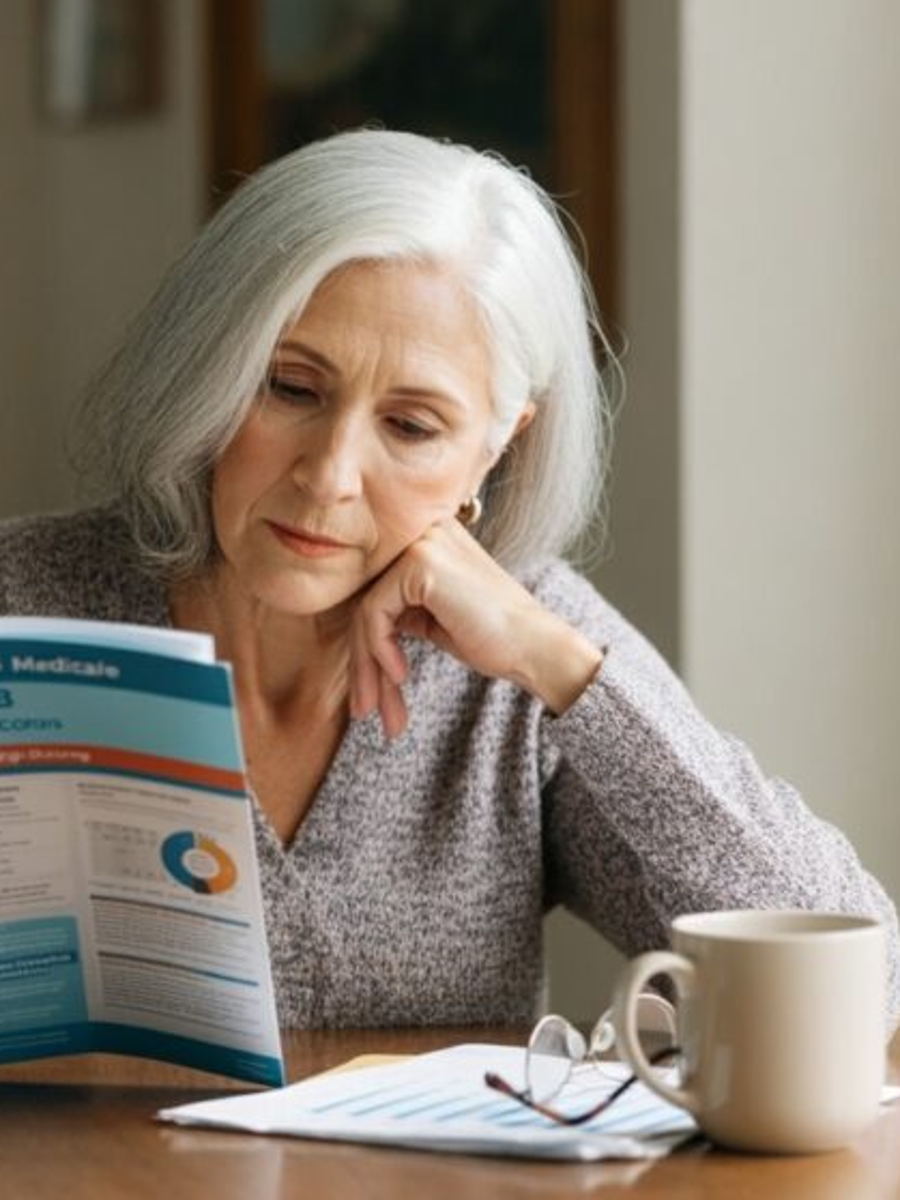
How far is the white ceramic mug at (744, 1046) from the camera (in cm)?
116.8
